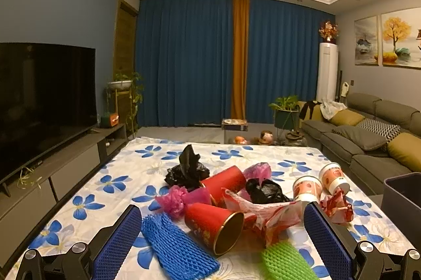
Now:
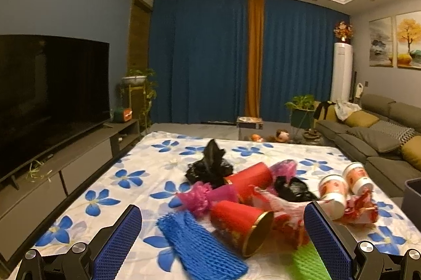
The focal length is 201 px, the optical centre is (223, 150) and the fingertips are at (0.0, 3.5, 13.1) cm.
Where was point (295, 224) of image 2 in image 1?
[260, 224]
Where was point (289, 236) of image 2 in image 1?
[259, 235]
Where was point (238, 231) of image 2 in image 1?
[208, 231]
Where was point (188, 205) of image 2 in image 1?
[165, 208]
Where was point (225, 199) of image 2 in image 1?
[199, 201]
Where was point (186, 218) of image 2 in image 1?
[163, 219]
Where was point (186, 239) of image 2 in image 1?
[162, 239]
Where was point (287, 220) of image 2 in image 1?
[255, 220]
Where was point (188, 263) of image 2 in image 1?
[164, 261]
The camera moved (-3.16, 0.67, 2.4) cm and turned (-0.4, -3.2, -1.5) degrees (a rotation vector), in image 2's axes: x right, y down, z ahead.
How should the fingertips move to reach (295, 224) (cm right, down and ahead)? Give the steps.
Same point in image 1: (260, 224)
Lens distortion: too large to triangulate
Depth ≈ 25.3 cm
Right of the camera ≈ 10.0 cm
Down from the camera ≈ 10.2 cm
Offset = (right, down, depth) - fingertips = (10.0, 10.2, 25.3) - (0.0, 3.5, 13.1) = (10.0, 6.7, 12.2) cm
Between the fingers? no
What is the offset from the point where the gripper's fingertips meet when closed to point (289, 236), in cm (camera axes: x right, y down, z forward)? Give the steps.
Same point in image 1: (259, 235)
Lens distortion: too large to triangulate
Depth ≈ 29.1 cm
Right of the camera ≈ 10.7 cm
Down from the camera ≈ 13.9 cm
Offset = (right, down, depth) - fingertips = (10.7, 13.9, 29.1) - (0.0, 3.5, 13.1) = (10.7, 10.4, 16.0) cm
Between the fingers? no
